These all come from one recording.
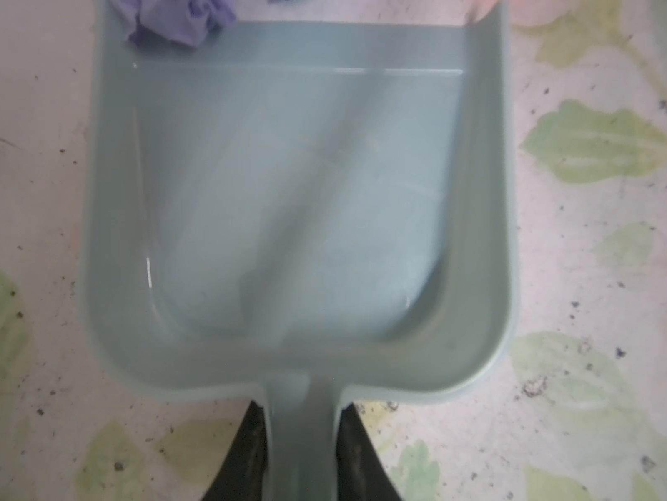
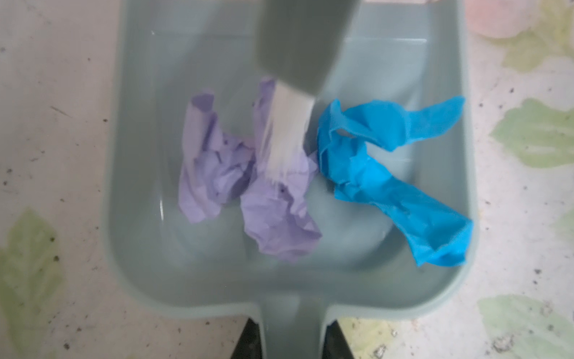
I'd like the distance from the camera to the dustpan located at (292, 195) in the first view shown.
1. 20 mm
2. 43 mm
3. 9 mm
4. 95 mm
4
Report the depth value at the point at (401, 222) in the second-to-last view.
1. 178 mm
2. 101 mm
2
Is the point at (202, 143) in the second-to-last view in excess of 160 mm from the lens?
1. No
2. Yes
1
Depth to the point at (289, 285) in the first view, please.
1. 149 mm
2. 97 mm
2
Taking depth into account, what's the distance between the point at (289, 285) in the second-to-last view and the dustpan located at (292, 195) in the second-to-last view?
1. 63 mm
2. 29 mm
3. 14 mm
2
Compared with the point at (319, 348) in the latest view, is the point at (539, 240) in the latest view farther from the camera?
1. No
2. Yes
2
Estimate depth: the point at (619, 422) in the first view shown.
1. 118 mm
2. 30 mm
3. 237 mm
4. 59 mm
1
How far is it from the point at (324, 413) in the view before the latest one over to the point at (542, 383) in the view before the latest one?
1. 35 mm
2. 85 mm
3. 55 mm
2
